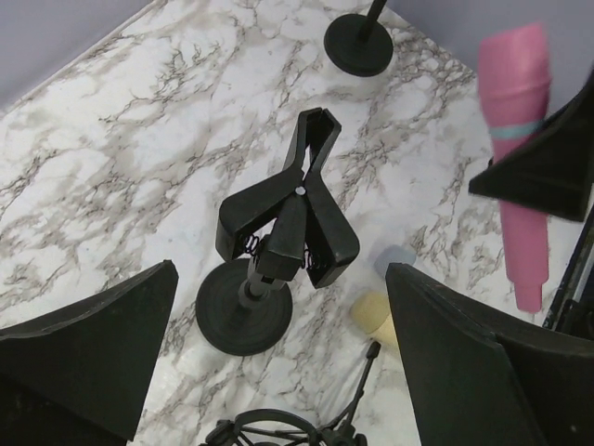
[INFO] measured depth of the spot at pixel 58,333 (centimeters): 8
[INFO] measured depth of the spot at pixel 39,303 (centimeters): 38
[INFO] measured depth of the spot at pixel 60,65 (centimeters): 46
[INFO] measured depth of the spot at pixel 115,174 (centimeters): 44
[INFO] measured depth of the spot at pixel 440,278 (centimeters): 48
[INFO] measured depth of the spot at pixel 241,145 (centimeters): 48
